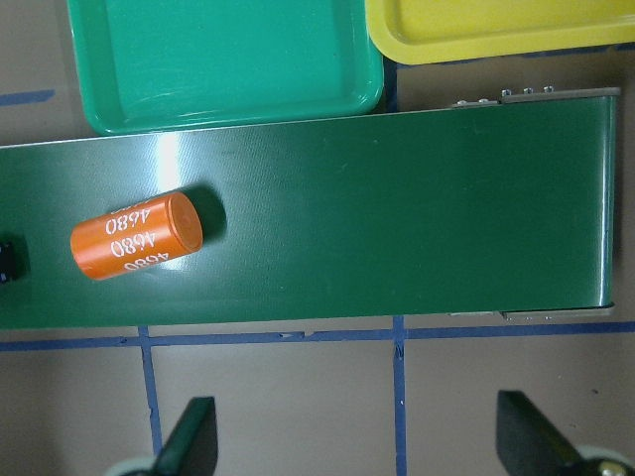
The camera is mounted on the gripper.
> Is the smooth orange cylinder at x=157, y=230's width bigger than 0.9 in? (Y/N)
Y.
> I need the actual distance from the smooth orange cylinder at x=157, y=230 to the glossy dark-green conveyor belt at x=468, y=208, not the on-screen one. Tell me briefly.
approx 8.7 in
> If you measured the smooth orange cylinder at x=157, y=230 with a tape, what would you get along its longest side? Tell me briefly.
About 3.7 in.
